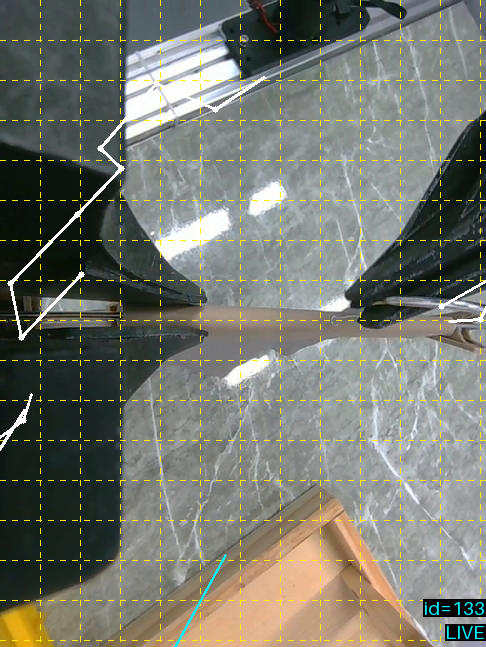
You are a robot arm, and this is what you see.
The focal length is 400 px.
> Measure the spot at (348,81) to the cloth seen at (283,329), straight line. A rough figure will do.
495 mm or so.
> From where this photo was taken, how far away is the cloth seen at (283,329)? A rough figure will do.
Close to 172 mm.
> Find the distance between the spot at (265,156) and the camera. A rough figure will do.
Maybe 485 mm.
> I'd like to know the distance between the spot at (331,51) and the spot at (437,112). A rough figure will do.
Around 168 mm, point to point.
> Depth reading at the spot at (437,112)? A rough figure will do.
The spot at (437,112) sits about 546 mm away.
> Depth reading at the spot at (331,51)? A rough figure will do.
It's 518 mm away.
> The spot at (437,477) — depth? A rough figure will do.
Roughly 489 mm.
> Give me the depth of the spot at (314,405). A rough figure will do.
Roughly 466 mm.
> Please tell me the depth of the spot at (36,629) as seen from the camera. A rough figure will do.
About 360 mm.
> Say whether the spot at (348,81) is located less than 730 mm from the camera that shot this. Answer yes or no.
yes
